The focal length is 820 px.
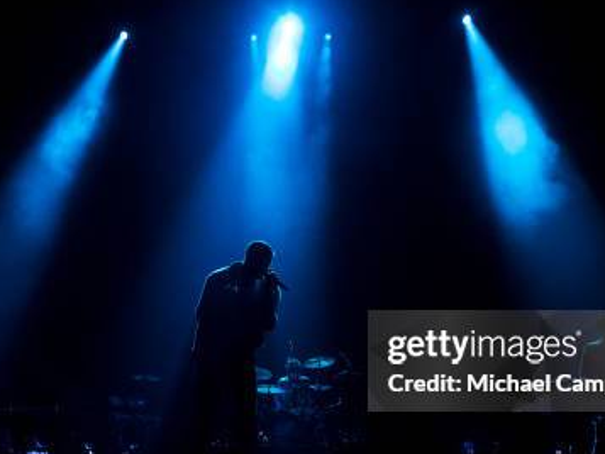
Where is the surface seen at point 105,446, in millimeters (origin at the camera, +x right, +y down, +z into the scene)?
(-2345, 2619, 9634)

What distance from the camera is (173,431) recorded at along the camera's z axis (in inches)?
270

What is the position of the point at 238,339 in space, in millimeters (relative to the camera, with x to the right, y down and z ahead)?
(-525, 919, 6635)

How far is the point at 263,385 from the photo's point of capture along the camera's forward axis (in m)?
10.2

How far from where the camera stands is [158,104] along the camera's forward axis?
41.6ft

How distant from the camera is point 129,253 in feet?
41.2

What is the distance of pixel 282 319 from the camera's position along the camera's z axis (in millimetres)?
12842

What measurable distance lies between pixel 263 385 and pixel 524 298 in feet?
14.6

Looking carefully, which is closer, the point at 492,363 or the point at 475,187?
the point at 492,363

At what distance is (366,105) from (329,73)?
0.84 metres

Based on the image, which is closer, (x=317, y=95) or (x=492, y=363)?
(x=492, y=363)

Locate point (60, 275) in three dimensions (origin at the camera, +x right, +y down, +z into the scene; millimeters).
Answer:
(-3690, 735, 12328)

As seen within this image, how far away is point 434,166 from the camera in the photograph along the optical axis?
12561 mm

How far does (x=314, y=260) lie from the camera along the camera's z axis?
1286 cm

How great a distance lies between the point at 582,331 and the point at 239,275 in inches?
246

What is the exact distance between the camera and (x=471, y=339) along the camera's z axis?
10982 mm

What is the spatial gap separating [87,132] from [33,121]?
0.85 meters

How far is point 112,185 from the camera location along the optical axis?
12.5 metres

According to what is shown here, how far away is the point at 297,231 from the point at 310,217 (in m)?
0.30

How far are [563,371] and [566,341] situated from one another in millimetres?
688
